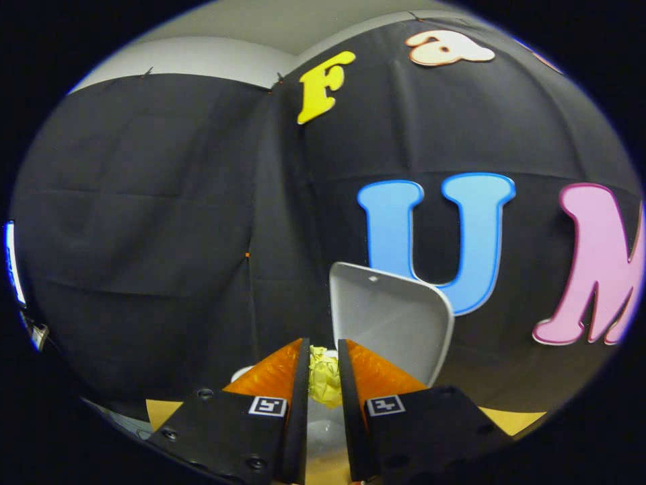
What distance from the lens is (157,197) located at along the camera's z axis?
0.626 m

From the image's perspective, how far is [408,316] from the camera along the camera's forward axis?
227mm

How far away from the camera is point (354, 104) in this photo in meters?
0.493

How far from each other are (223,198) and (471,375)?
103.4 centimetres

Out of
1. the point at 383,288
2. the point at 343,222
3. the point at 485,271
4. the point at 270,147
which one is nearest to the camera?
the point at 383,288

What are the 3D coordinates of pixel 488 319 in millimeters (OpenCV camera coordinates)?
(345, 177, 320)

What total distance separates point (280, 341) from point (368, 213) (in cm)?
66.7

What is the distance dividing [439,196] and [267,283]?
0.661m

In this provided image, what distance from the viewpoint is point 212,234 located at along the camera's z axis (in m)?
0.720

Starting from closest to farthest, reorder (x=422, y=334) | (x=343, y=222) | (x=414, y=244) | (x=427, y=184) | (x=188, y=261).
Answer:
1. (x=422, y=334)
2. (x=427, y=184)
3. (x=414, y=244)
4. (x=343, y=222)
5. (x=188, y=261)

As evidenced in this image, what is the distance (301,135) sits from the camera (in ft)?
2.262

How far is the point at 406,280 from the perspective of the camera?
0.734ft

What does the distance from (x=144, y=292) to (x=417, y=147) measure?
1.044 meters

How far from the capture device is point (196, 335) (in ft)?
2.374

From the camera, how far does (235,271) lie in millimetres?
768

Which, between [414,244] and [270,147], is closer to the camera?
[414,244]

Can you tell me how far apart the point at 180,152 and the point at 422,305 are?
913mm

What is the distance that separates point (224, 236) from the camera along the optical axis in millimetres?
738

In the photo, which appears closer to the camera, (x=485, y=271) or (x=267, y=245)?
(x=485, y=271)

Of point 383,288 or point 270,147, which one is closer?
point 383,288

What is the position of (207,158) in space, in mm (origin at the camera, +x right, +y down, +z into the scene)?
(-446, -375, 691)

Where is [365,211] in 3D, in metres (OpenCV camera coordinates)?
(0.108, -0.091, 0.537)

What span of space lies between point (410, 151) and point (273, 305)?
2.409ft
